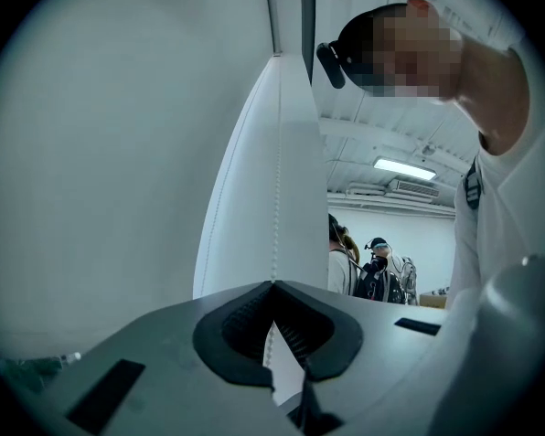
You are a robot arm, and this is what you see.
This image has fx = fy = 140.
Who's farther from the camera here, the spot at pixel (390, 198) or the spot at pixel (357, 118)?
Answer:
the spot at pixel (390, 198)
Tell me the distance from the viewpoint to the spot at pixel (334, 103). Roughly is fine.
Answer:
around 4 feet
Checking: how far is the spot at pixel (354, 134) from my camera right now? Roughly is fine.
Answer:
around 5 feet
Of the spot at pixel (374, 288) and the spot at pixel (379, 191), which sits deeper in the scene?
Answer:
the spot at pixel (379, 191)
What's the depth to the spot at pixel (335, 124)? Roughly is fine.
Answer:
around 5 feet
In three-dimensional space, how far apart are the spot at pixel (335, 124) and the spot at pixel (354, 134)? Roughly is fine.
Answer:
around 1 foot
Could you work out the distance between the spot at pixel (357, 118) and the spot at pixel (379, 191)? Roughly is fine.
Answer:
around 5 feet
